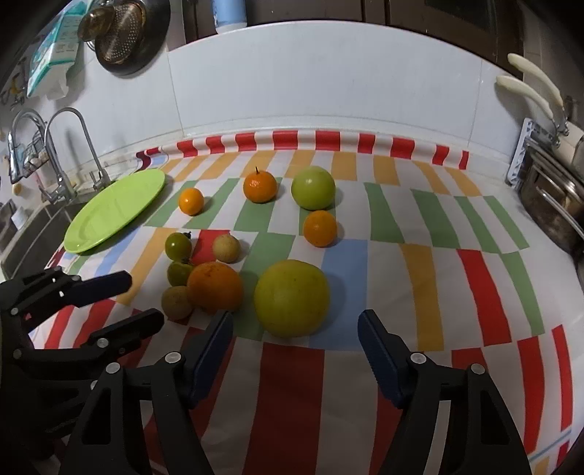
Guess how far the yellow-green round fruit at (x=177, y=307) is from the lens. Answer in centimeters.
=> 14.7 centimeters
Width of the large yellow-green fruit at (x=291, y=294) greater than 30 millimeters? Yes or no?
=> yes
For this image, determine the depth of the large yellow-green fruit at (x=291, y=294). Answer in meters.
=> 0.124 meters
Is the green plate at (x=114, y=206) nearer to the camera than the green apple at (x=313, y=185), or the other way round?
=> the green apple
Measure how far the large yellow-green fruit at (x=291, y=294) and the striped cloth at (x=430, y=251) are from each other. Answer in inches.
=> 6.2 inches
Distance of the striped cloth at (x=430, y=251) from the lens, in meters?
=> 0.196 meters
